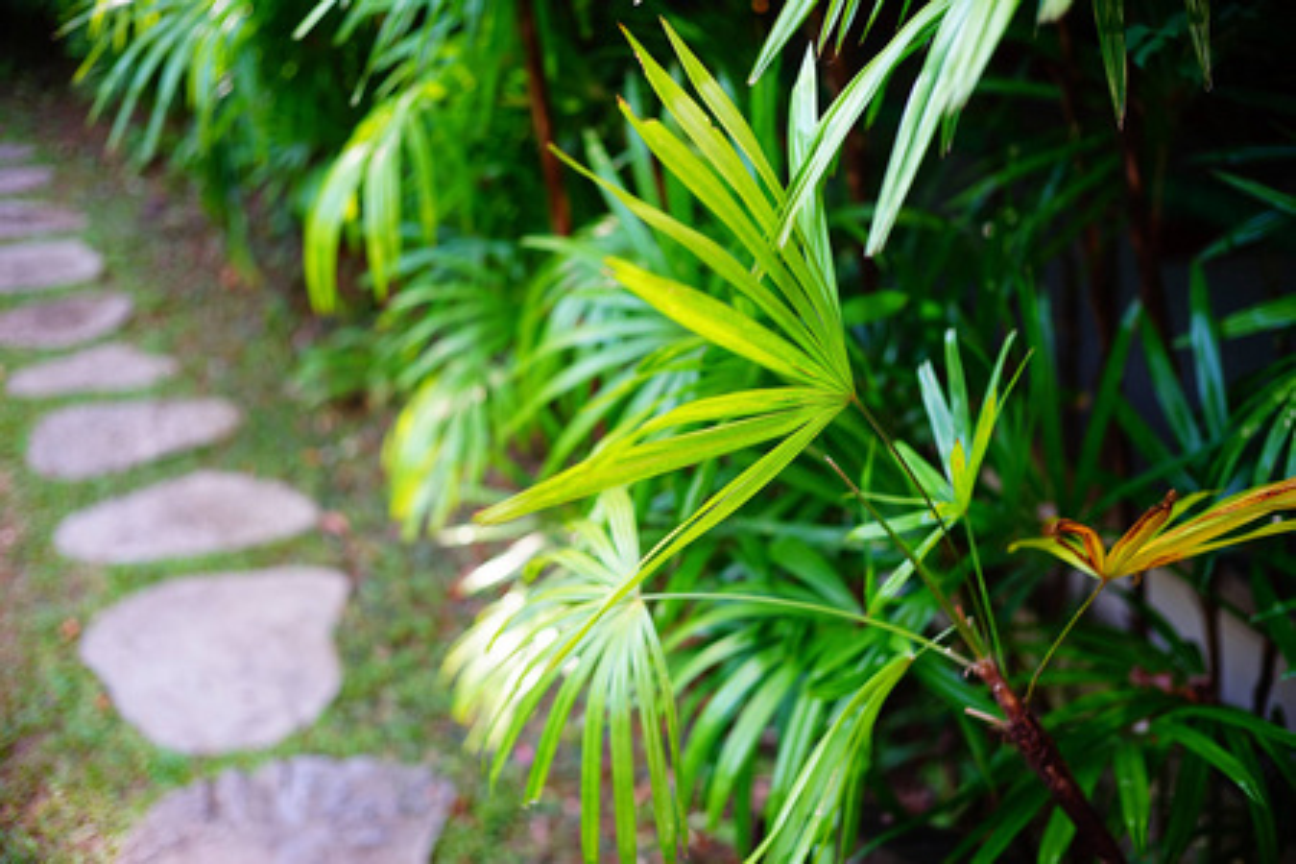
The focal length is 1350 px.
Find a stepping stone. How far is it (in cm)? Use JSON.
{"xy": [223, 658], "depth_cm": 229.9}
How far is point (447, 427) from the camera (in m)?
2.373
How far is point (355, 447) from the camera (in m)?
3.039
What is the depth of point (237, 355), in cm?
313.0
